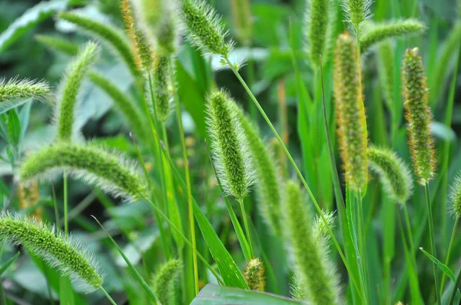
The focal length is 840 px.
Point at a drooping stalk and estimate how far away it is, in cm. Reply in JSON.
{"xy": [297, 169], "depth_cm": 37.5}
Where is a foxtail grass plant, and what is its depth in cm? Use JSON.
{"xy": [230, 150], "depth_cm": 37.6}
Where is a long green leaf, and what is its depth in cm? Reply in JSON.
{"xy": [214, 241], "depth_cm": 39.7}
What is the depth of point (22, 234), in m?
0.375
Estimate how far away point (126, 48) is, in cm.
49.8
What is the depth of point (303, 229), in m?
0.309
